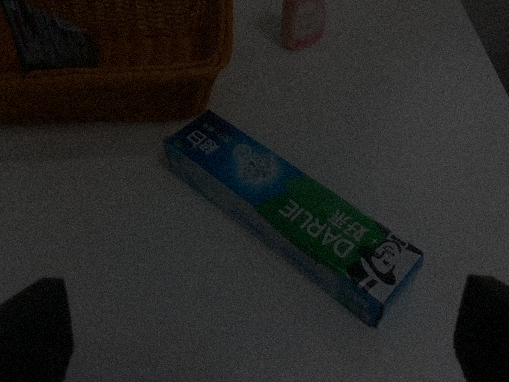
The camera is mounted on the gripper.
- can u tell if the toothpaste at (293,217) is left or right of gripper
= right
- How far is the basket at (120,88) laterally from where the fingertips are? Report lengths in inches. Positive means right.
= -4.6
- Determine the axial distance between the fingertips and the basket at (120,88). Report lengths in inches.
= 13.8
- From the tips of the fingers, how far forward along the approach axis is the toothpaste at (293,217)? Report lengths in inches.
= 9.7
